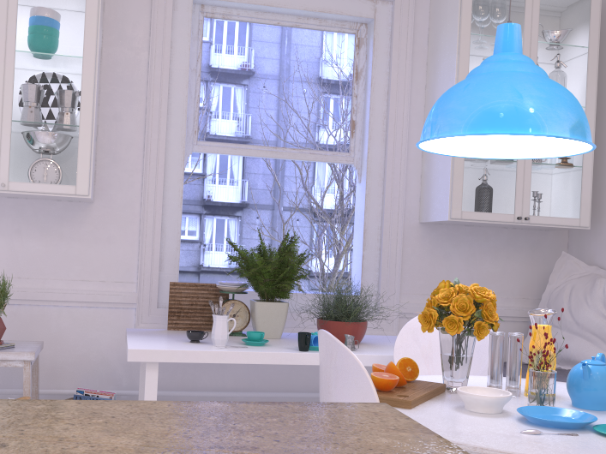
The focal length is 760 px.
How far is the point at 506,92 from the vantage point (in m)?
2.32

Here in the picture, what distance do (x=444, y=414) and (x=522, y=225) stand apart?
232cm

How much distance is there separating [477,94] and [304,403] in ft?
5.29

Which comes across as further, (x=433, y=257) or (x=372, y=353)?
(x=433, y=257)

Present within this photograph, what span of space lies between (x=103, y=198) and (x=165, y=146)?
0.43 m

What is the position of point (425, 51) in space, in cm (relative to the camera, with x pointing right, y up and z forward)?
(69, 99, 436)

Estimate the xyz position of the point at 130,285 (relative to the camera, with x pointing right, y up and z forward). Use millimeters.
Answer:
(-901, -307, 3942)

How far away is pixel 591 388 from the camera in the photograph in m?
2.15

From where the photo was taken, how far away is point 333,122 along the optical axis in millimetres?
4382

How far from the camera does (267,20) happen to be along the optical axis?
14.1 feet

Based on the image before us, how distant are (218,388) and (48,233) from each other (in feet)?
3.95

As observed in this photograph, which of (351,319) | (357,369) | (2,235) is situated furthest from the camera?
(2,235)

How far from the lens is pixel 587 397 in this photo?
2.16 meters

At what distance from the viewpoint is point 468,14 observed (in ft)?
13.1

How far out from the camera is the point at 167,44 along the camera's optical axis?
4.02 meters

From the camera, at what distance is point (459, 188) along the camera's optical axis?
397cm

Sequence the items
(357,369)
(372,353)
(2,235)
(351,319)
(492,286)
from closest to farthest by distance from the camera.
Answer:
1. (357,369)
2. (372,353)
3. (351,319)
4. (2,235)
5. (492,286)

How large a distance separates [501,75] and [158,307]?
232 centimetres

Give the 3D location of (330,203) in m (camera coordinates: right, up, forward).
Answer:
(0.27, 0.24, 7.69)

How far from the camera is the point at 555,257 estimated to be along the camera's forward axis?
4533mm

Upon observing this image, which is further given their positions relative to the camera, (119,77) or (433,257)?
(433,257)

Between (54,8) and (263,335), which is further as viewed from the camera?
(54,8)

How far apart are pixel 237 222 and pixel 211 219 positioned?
0.26 metres
